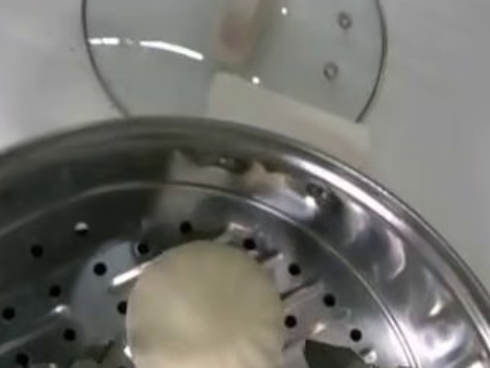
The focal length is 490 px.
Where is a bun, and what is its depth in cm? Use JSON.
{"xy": [204, 319], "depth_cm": 21.2}
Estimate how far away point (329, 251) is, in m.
0.257
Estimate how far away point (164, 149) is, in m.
0.202
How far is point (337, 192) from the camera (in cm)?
20.5
